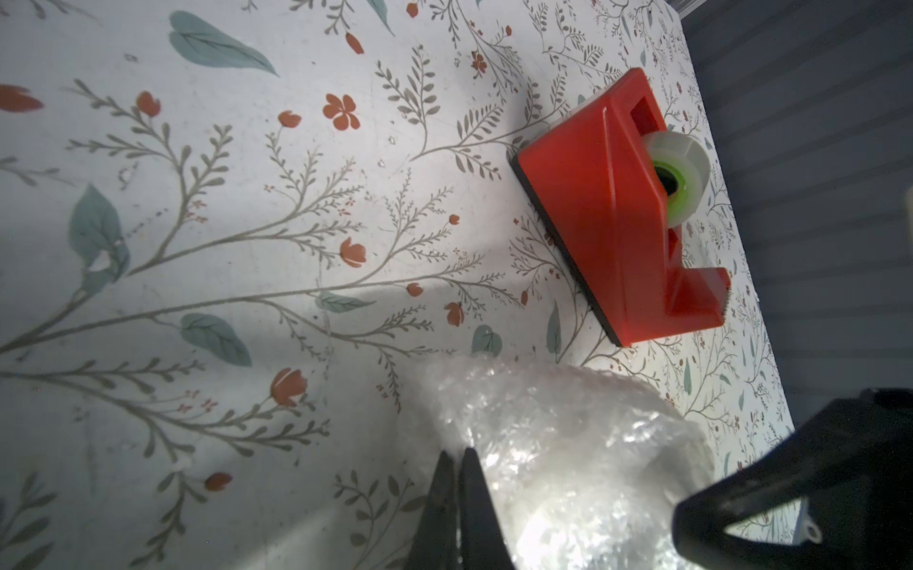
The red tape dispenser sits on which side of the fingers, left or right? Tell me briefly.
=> right
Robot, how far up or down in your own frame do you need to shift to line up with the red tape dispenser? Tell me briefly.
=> Estimate: 40 mm up.
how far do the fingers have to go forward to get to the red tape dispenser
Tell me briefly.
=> 118 mm forward.
